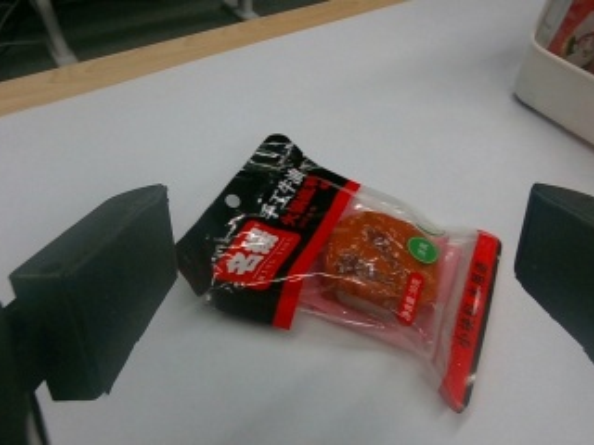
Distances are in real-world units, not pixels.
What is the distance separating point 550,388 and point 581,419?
0.017 metres

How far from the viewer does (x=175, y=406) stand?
0.171 m

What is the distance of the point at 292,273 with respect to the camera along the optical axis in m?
0.192

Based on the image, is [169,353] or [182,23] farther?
[182,23]

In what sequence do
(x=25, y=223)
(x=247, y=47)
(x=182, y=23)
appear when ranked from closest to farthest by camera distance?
(x=25, y=223), (x=247, y=47), (x=182, y=23)

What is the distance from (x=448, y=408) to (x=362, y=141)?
0.184 metres

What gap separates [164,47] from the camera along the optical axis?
1.252 feet

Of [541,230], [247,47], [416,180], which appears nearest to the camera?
[541,230]

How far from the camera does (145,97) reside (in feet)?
1.005

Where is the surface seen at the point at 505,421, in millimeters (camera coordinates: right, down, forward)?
(93, 89, 173)

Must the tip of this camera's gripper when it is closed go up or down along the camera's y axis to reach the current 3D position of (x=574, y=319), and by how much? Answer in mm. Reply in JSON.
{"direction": "down", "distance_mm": 23}

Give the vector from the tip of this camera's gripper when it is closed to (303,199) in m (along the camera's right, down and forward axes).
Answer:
(-0.007, -0.009, 0.131)

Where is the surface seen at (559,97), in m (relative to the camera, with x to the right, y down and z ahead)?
(0.205, -0.098, 0.300)

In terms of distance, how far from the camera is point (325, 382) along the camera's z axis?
181 millimetres

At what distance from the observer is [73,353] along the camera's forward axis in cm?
6.3

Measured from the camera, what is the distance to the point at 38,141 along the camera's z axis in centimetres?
26.9

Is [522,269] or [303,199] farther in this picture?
[303,199]

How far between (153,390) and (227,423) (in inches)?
1.39

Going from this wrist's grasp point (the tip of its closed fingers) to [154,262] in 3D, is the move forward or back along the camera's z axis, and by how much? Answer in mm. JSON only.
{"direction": "back", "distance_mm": 24}

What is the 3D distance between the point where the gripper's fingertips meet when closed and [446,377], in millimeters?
109

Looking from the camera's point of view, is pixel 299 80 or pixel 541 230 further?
pixel 299 80

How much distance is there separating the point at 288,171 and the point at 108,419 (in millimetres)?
158

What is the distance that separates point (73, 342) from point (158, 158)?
21.8 centimetres

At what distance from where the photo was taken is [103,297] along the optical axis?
67 mm

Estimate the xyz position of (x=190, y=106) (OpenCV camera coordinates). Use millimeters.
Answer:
(-78, -86, 303)

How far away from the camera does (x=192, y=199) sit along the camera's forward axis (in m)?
0.245

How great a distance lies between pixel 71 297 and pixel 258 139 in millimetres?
234
